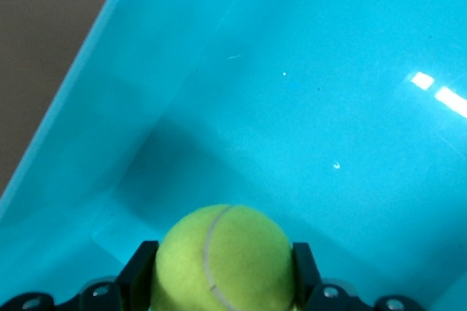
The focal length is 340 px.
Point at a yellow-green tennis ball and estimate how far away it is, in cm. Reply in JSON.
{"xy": [225, 270], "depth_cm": 12.2}
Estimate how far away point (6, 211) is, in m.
0.15
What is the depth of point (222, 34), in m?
0.21
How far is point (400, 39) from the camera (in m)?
0.20
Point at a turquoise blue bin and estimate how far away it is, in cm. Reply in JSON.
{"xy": [337, 97], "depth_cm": 20.8}
